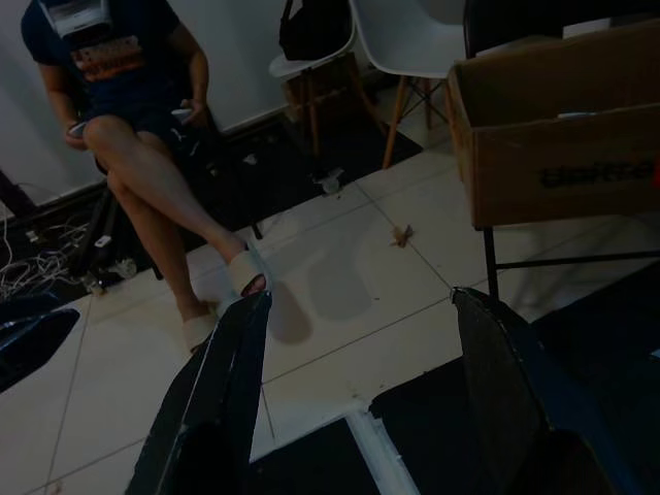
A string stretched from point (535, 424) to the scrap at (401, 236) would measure 1.18 m.
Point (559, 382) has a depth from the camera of 0.07 m.
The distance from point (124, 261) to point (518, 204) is 1.27 m.
